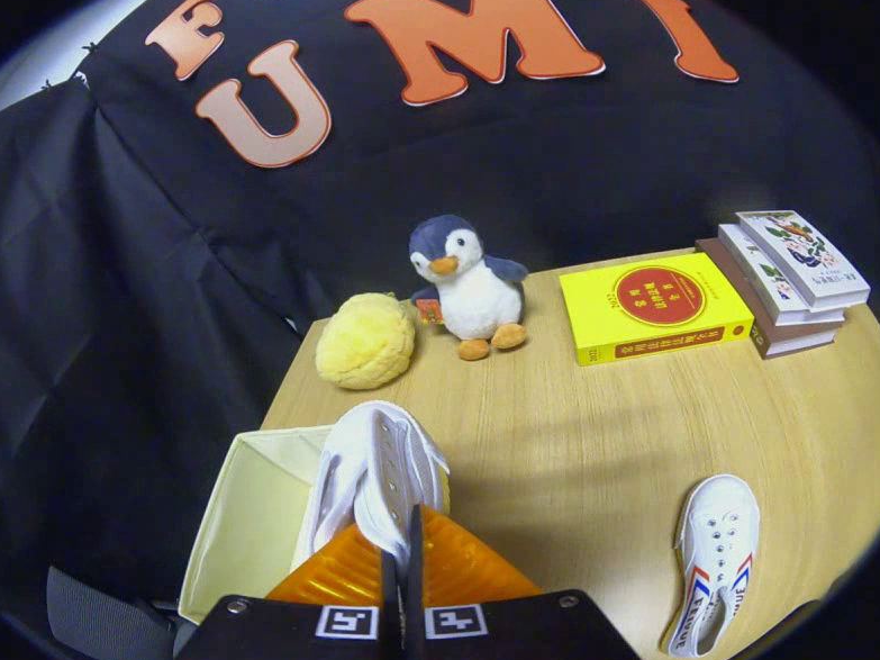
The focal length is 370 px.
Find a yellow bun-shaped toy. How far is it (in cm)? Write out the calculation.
Pixel: (366, 341)
Opposite edges: (319, 341), (414, 341)
Span in the image = 414 − 319 = 95 px
Real span ≈ 14.0 cm
Distance from the camera = focal length × real span / span in the image = 370 × 14.0 / 95 = 54.5 cm
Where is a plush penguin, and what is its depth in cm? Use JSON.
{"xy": [475, 279], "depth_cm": 47.8}
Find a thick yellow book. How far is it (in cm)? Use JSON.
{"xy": [655, 305], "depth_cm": 40.4}
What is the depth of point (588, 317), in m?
0.444
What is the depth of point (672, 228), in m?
0.521
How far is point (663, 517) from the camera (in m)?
0.262
